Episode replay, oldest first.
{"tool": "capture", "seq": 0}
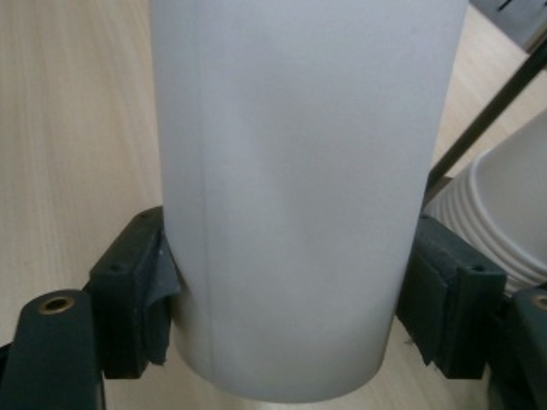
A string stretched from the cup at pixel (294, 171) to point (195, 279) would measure 0.028 metres.
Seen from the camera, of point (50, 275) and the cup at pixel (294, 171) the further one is point (50, 275).
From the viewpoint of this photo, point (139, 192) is 0.201 metres away.
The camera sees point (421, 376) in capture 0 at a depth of 0.182 metres.
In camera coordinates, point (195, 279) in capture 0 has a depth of 0.067 metres.
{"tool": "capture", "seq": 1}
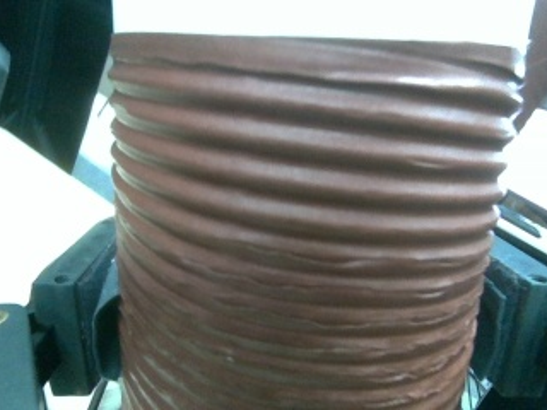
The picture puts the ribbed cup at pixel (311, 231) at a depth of 0.048 metres.
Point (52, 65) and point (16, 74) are 0.125 metres apart.
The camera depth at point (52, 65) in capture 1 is 1.290 metres.
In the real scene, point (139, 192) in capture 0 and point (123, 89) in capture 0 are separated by 0.085 metres, point to point.
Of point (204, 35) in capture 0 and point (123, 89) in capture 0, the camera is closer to point (204, 35) in capture 0.
